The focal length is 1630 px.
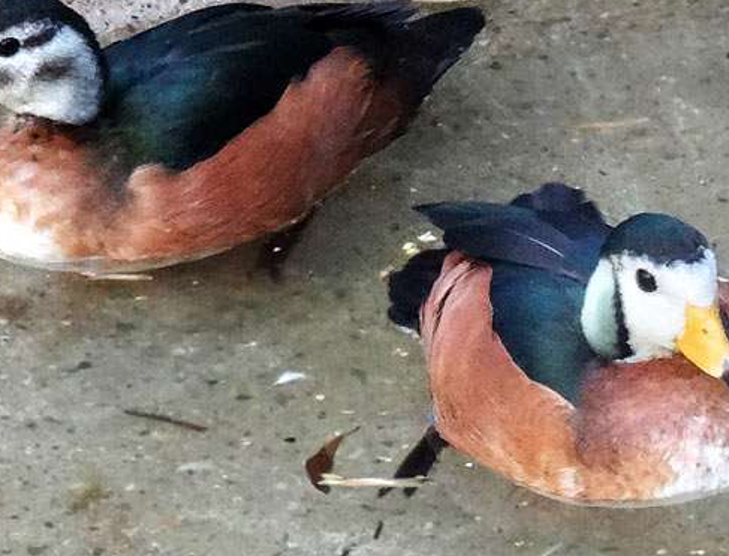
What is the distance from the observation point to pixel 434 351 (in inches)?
129

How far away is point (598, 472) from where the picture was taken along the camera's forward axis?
300cm

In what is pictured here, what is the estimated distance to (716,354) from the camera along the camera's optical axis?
2.85 metres

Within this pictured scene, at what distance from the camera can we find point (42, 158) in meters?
3.69

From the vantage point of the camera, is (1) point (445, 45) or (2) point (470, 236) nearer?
(2) point (470, 236)

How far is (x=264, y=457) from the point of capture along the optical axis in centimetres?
329

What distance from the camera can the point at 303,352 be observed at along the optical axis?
11.7 ft

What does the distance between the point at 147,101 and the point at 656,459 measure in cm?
145

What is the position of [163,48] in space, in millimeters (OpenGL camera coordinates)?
(-472, 539, -3812)

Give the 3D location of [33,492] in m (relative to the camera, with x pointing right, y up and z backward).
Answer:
(-0.65, -0.42, -3.21)

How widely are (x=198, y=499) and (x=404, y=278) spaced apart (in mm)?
678

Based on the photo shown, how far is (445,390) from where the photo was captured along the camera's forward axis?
318cm

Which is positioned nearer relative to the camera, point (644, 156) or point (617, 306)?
point (617, 306)

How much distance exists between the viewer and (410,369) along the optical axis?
3509 mm

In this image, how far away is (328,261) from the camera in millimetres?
3839

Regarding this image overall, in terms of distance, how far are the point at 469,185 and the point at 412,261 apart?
58cm

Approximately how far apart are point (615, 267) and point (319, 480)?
29.3 inches

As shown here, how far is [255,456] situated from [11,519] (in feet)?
1.63

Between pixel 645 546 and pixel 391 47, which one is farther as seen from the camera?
pixel 391 47

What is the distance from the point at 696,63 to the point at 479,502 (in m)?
1.74

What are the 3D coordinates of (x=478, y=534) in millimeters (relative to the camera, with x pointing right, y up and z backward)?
(215, -483, -3100)
